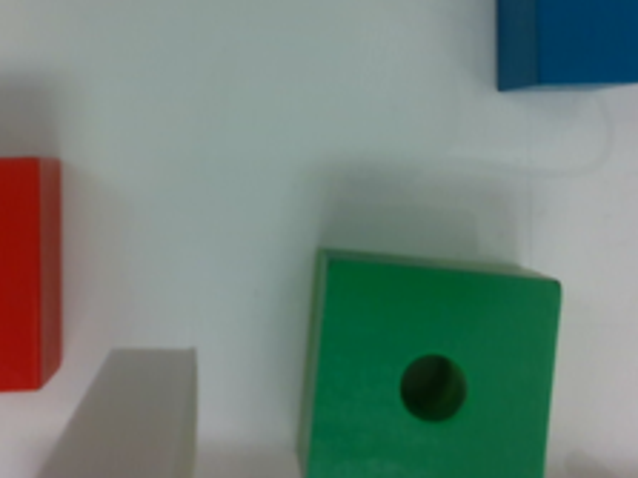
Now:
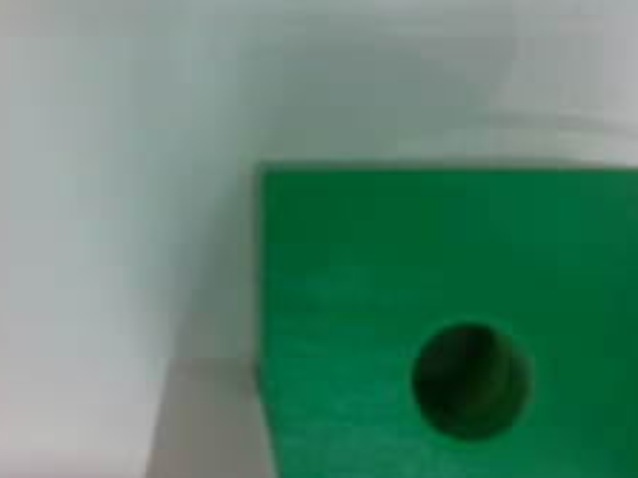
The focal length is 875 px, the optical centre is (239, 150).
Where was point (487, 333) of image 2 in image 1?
[447, 359]
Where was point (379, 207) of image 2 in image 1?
[384, 283]
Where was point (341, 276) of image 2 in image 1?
[361, 321]
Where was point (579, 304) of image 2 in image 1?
[497, 344]
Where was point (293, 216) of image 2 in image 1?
[335, 285]
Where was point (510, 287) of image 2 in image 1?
[458, 332]
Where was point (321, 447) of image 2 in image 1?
[346, 418]
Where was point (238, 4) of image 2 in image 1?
[306, 151]
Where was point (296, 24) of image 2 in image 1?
[340, 165]
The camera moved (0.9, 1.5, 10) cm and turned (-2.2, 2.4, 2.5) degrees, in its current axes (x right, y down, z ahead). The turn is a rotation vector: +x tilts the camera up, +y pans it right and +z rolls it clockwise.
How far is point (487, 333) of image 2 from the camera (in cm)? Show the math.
Match in image 1: (447, 359)
Lens distortion: small
Without the rotation = (447, 359) rotated by (2.2, -2.4, -2.5) degrees = (415, 314)
Shift in x = 415 − 487 = -72 px
Pixels from centre = 415 − 239 = 176 px
Depth = (focal length × move right − pixels from centre × move ahead) / shift = (875 × 0.9 − 176 × 10) / (-72) = (787.5 − 1760) / (-72) = -972.5 / (-72) = 13.5 cm
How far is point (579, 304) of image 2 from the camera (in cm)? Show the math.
Match in image 1: (497, 344)
Lens distortion: small
Without the rotation = (497, 344) rotated by (2.2, -2.4, -2.5) degrees = (463, 297)
Shift in x = 463 − 579 = -116 px
Pixels from centre = 463 − 239 = 224 px
Depth = (focal length × move right − pixels from centre × move ahead) / shift = (875 × 0.9 − 224 × 10) / (-116) = (787.5 − 2240) / (-116) = -1452.5 / (-116) = 12.5 cm
